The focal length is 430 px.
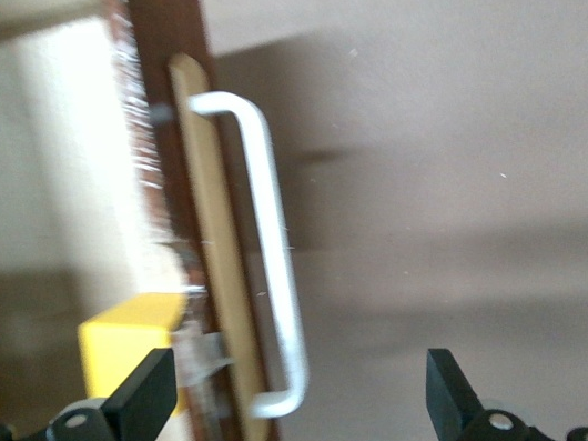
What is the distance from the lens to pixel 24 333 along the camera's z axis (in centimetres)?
29.1

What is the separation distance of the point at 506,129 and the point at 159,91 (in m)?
0.241

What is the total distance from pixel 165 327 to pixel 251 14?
0.255 meters

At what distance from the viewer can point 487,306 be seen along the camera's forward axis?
13.07 inches

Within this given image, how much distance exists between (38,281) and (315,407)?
9.99 inches

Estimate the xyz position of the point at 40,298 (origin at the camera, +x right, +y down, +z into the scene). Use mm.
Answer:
(-167, 51, 287)

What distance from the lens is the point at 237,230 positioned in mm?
248

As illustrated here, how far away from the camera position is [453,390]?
0.388ft

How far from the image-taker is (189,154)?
0.208 m

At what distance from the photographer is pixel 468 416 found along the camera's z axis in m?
0.109

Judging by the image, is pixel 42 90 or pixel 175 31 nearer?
pixel 175 31

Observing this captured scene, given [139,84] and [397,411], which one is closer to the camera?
[139,84]

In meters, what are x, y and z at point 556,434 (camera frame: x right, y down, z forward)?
(0.208, 0.170, 0.335)

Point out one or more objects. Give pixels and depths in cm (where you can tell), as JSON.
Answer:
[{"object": "block", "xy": [127, 348], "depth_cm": 22.1}, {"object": "handle", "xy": [271, 276]}]

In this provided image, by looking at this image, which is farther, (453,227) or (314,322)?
(314,322)

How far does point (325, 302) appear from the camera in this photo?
372 millimetres

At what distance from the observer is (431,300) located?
345mm

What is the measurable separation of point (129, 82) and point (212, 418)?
0.156 metres
